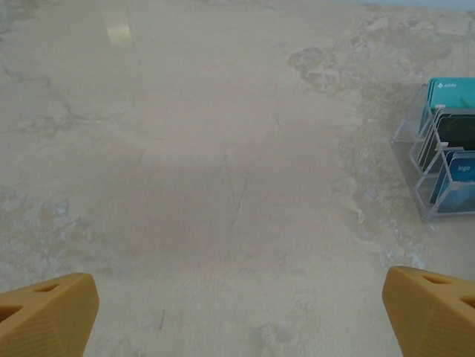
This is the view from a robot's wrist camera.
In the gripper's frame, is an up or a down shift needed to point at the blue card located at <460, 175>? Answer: Down
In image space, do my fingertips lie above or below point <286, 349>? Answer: Above
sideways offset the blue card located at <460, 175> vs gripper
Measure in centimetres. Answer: Right by 20.3 cm
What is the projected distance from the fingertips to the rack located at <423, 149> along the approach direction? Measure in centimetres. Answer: About 19.4 cm
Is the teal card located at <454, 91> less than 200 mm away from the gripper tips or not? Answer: No
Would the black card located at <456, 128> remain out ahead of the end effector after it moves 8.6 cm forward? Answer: Yes
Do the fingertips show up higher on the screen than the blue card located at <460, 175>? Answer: No
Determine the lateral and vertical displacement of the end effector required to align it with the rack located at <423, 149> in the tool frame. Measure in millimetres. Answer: Right by 181 mm and down by 26 mm
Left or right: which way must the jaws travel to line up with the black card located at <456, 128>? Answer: Right
